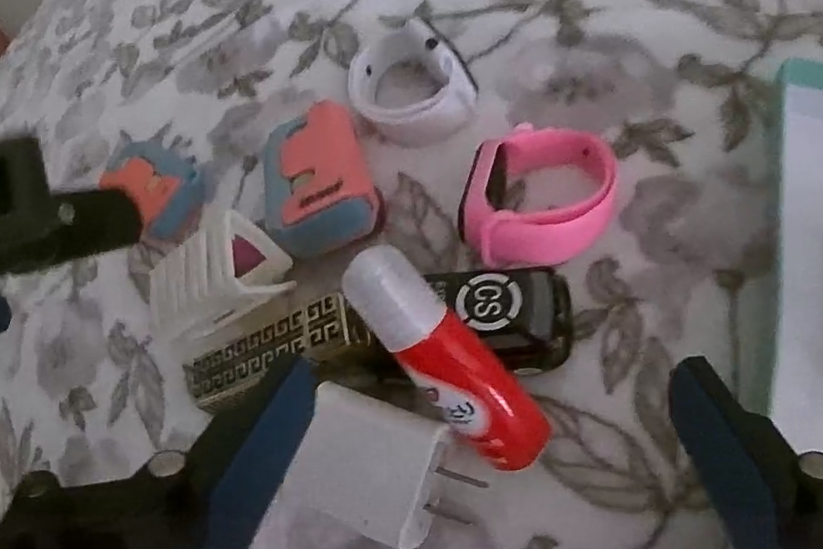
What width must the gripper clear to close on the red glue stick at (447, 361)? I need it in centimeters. 2.0 centimeters
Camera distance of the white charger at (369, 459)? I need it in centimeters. 13.1 centimeters
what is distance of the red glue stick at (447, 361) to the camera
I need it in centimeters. 12.4 centimeters
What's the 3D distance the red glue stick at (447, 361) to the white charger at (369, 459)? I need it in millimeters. 41 millimeters
